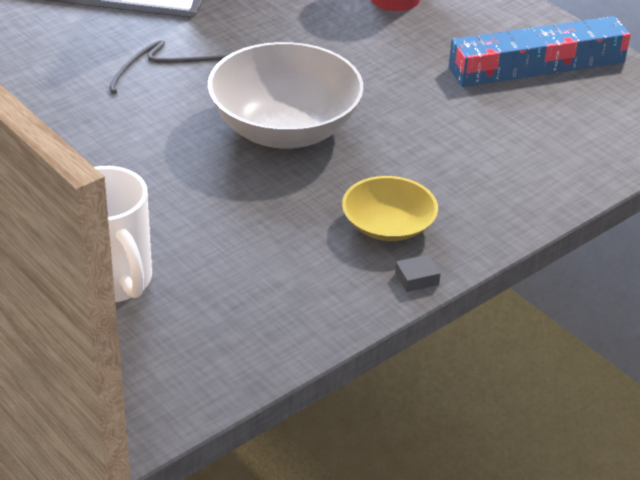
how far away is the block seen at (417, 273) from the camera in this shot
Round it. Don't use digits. One hundred twenty-one centimetres.
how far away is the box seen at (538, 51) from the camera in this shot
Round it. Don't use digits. One hundred forty-six centimetres.
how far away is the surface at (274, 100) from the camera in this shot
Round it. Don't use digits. One hundred forty-two centimetres.
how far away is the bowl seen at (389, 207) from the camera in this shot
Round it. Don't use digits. One hundred thirty centimetres.
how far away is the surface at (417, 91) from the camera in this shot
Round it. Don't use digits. One hundred forty-five centimetres.
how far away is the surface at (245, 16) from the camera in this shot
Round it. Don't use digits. One hundred fifty-six centimetres.
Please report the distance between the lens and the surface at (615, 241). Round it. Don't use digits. Two hundred eight centimetres.
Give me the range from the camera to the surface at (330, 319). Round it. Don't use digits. One hundred eighteen centimetres.
